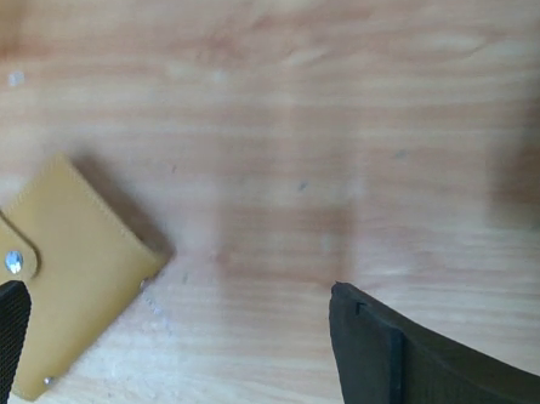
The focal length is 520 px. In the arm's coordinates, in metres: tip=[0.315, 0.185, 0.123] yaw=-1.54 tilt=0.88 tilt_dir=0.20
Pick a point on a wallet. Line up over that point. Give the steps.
Wallet: at (55, 243)
Where the gripper would land: (233, 268)
Error right in the picture ≈ -0.083 m
Error up in the picture ≈ 0.013 m
Picture right, in the arm's axes = (cos(yaw), sin(yaw)) = (cos(-1.54), sin(-1.54)) = (0.031, -1.000)
Picture up, in the arm's axes = (-sin(yaw), cos(yaw)) = (1.000, 0.031)
Move = error right · picture right + error up · picture up = -0.083 · (0.031, -1.000) + 0.013 · (1.000, 0.031) = (0.010, 0.083) m
New position = tip + move = (0.315, 0.185) + (0.010, 0.083) = (0.325, 0.268) m
Distance to move = √(0.010² + 0.083²) = 0.084 m
Lined up already (within 0.02 m)? 0.084 ≥ 0.02, so no
